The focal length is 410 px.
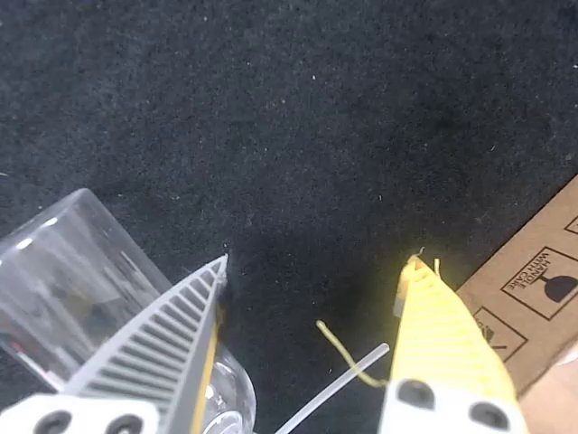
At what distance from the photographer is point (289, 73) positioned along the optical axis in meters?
0.132

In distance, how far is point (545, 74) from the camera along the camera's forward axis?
0.479ft

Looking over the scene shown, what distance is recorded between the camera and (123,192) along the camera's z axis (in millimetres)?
133

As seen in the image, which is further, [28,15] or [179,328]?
[28,15]

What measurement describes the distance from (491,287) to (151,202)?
12.4 centimetres

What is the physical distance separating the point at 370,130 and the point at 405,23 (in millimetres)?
35

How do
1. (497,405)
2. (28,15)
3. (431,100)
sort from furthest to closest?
(431,100) > (28,15) > (497,405)

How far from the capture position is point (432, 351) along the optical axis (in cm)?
9.3

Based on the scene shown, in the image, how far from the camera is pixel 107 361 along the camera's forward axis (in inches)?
3.20

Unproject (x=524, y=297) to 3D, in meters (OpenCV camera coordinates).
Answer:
(0.081, 0.028, 0.136)

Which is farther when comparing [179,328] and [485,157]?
[485,157]

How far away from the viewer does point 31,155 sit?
126 millimetres

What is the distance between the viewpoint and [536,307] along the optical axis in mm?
130

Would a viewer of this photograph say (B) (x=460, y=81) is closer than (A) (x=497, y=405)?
No

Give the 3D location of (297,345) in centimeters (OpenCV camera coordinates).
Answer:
(0.7, 5.2, 15.7)

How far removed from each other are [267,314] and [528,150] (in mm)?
114

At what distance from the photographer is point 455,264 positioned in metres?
0.159

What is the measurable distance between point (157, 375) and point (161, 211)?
0.212 feet

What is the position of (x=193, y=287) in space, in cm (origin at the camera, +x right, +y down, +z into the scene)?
(-2.2, 2.0, 10.8)

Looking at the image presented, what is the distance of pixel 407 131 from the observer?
14.3cm

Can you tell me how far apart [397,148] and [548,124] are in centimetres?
5.9

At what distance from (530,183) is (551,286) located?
43 mm

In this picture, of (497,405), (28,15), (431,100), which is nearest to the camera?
(497,405)
